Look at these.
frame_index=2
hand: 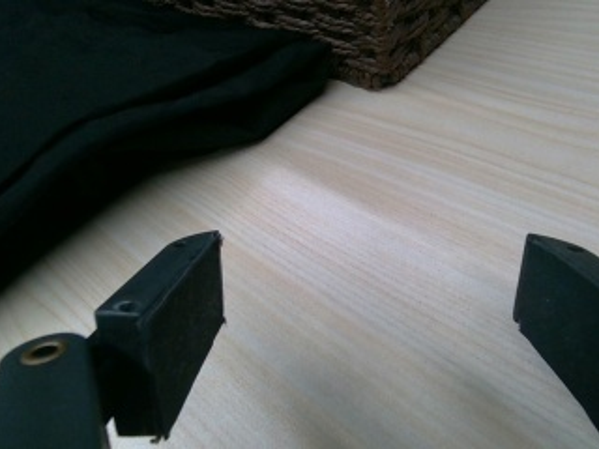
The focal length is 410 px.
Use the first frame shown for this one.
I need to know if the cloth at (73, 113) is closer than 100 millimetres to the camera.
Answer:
no
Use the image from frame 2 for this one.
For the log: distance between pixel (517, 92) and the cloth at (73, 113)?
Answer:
193 millimetres
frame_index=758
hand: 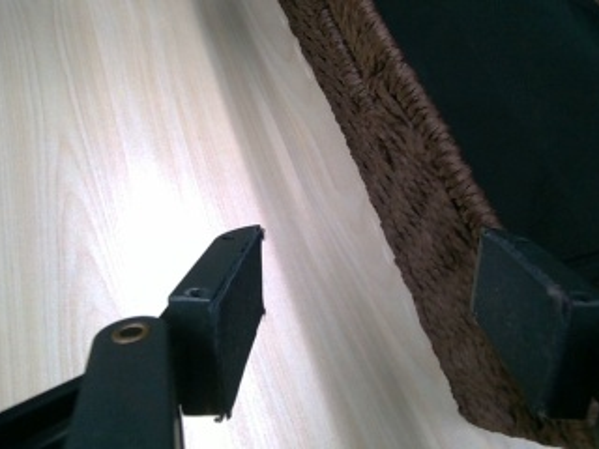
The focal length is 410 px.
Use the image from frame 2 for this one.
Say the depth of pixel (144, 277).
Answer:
76 millimetres
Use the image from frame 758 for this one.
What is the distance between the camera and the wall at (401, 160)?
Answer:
176 millimetres
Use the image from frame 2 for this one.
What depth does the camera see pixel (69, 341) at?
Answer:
64 millimetres
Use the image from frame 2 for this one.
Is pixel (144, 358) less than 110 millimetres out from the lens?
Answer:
yes
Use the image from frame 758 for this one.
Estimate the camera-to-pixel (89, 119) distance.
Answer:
291 millimetres
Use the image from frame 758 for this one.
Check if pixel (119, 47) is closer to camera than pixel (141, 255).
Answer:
no
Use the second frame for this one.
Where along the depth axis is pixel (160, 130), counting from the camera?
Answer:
286 millimetres
